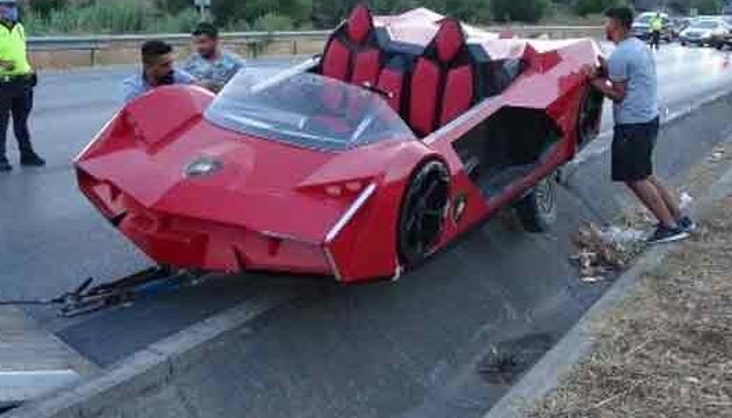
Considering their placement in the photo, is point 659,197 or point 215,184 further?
point 659,197

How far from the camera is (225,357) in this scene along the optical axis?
4771mm

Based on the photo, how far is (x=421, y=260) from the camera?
5454 mm

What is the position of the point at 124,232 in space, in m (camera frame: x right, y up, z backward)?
(-1.28, -0.13, -5.38)

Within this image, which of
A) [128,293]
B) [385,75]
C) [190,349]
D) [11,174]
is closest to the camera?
[190,349]

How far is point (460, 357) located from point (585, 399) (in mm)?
1642

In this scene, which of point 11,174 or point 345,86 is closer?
point 345,86

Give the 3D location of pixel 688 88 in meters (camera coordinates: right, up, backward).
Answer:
(7.18, 2.70, -23.21)

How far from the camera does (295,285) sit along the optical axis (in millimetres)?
5648

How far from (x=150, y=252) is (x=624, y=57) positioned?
4488 millimetres

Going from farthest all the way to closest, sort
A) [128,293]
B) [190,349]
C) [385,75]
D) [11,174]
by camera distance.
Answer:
1. [11,174]
2. [385,75]
3. [128,293]
4. [190,349]

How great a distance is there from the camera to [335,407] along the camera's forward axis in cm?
510

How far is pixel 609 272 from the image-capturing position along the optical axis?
27.1 feet

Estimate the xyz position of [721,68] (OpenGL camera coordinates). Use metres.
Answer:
(10.37, 4.10, -30.44)

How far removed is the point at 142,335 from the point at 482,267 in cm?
289

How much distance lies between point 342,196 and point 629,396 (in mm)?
1625

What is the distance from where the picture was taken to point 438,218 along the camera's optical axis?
5588 millimetres

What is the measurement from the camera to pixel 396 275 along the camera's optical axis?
5182mm

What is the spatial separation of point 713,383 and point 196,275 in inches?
114

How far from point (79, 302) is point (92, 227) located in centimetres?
216

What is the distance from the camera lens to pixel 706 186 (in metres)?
11.3

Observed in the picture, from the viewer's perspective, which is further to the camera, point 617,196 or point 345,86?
point 617,196

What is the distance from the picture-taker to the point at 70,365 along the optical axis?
4510 mm
